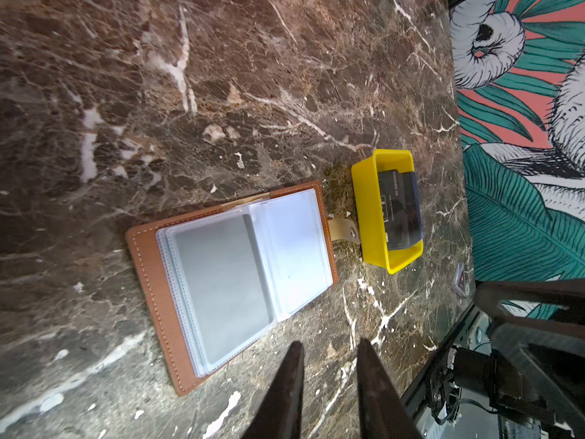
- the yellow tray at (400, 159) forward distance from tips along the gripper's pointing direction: 26 centimetres
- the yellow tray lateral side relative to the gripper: Right
